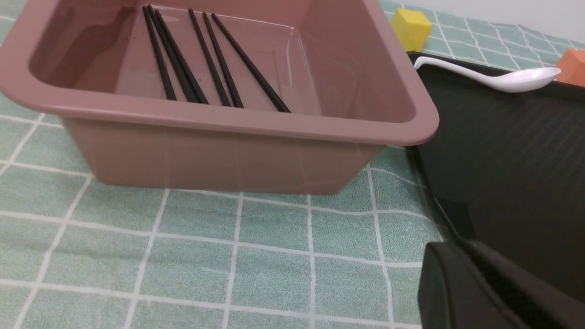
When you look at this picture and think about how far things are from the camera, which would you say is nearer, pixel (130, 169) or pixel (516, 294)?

pixel (516, 294)

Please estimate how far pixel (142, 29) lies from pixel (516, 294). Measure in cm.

roughly 38.5 cm

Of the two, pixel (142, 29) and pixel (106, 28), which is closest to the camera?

pixel (106, 28)

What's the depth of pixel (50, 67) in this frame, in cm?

roughly 21.4 cm

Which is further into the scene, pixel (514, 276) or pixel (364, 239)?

pixel (364, 239)

